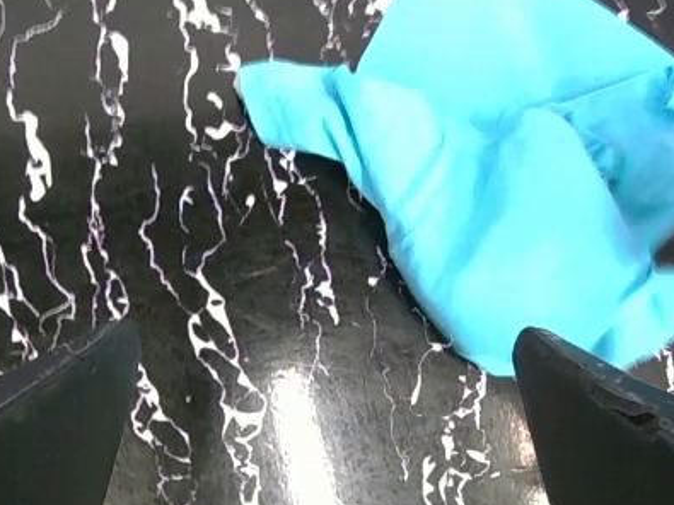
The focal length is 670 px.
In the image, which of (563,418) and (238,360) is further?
(238,360)

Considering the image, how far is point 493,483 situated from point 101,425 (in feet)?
1.096

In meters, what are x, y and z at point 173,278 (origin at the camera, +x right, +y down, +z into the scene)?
(-0.095, 0.016, 0.387)

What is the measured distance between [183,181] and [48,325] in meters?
0.112

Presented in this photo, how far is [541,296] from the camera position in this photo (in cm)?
37.2

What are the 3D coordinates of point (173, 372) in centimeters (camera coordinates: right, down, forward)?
(-9.3, 6.8, 37.6)

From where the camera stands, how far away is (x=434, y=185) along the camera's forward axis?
1.324 feet

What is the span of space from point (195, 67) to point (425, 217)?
0.565 ft

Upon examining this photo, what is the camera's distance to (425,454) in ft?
1.319

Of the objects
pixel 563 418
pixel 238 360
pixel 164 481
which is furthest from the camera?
pixel 238 360

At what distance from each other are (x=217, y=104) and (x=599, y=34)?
0.964ft

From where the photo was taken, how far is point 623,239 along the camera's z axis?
373 millimetres

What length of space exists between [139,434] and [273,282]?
11.5 cm

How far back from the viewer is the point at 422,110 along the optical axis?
41.2cm

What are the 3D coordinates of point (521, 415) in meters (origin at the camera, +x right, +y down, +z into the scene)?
(0.117, 0.104, 0.422)

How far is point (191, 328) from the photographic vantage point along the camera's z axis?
384 mm

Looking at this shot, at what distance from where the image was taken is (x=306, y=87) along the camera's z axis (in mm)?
418

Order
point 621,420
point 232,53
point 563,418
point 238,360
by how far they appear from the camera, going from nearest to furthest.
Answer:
point 621,420 < point 563,418 < point 238,360 < point 232,53

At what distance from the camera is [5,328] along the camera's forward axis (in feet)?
1.178

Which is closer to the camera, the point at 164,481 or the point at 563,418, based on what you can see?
the point at 563,418

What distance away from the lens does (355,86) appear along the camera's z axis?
0.403 metres

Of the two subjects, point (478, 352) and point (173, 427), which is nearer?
point (173, 427)

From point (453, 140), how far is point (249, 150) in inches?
5.01
